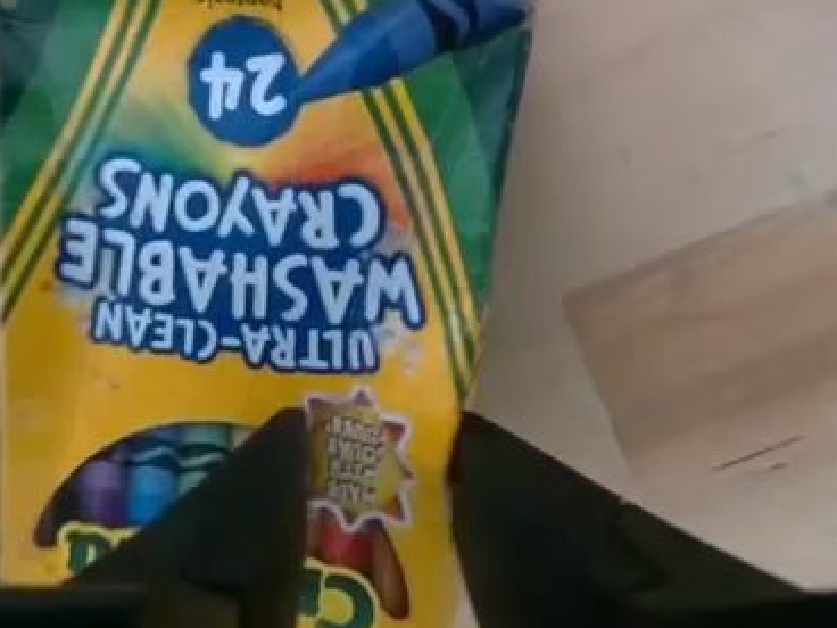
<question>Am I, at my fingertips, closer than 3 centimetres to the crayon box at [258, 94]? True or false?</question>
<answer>False</answer>
